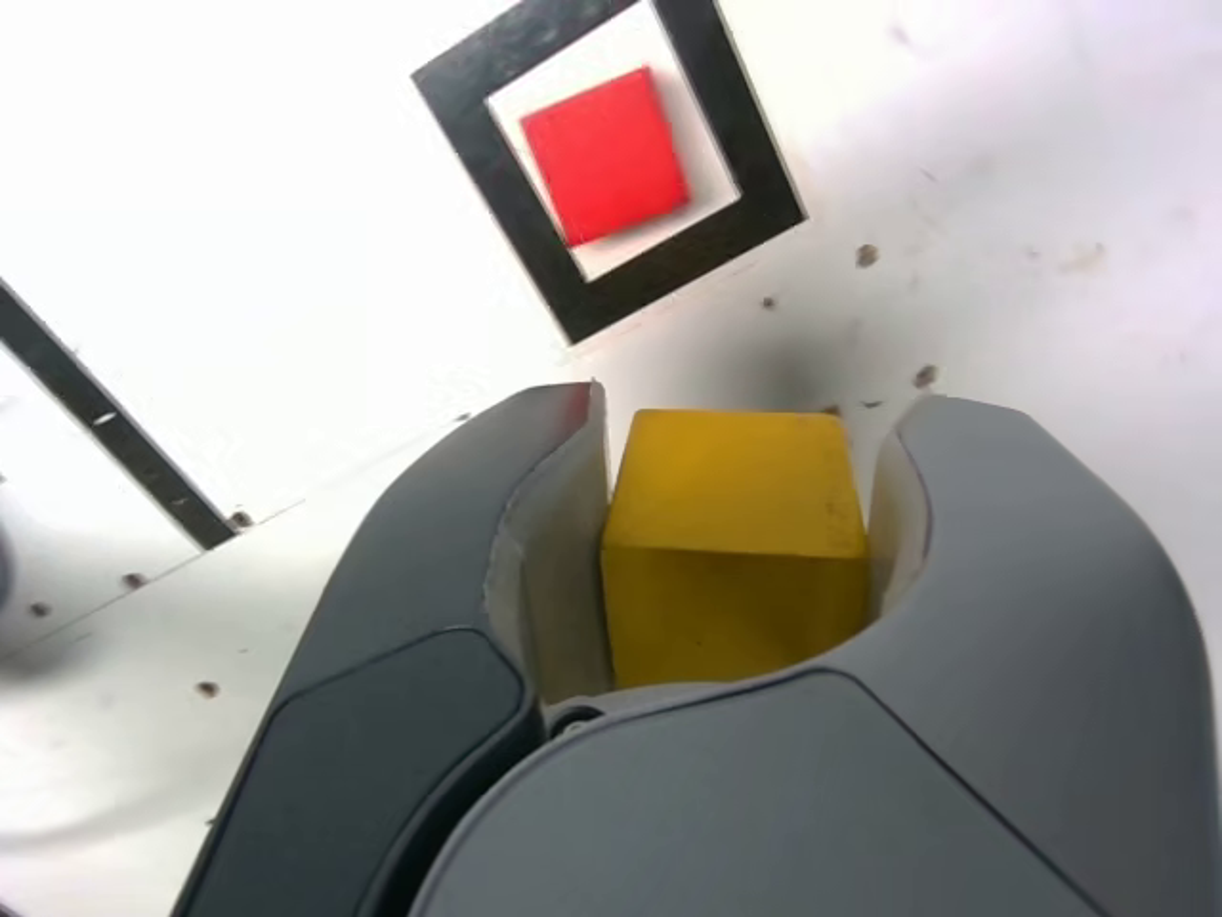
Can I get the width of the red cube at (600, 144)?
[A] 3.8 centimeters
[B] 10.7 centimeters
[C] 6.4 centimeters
A
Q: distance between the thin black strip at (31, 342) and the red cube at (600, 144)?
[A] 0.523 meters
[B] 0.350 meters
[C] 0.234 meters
C
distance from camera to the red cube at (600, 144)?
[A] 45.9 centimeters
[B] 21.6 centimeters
B
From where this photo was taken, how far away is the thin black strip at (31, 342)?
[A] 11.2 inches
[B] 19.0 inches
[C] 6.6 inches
A
